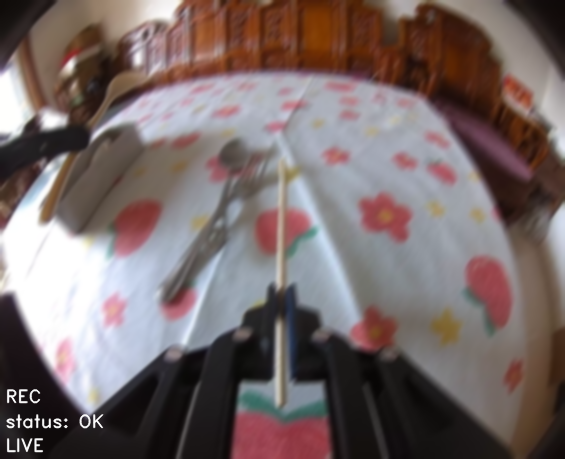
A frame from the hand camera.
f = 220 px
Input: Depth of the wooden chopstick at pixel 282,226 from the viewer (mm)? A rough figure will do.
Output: 151 mm
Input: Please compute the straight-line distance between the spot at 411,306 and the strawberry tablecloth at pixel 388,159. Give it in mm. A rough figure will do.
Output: 186 mm
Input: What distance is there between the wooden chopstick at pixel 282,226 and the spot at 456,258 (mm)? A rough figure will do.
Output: 167 mm
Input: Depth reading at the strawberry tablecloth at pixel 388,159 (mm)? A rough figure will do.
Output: 239 mm
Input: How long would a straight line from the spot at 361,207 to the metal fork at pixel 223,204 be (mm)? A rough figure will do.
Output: 132 mm
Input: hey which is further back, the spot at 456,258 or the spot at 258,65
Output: The spot at 258,65
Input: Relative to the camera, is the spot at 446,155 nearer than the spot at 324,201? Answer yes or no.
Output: No
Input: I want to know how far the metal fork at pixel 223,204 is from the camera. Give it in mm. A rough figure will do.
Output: 204 mm
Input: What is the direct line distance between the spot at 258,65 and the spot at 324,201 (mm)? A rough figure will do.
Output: 1256 mm
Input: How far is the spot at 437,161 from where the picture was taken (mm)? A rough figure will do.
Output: 240 mm
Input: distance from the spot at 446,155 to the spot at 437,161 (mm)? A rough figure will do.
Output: 46 mm
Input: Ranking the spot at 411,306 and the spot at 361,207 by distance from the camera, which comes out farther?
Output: The spot at 361,207
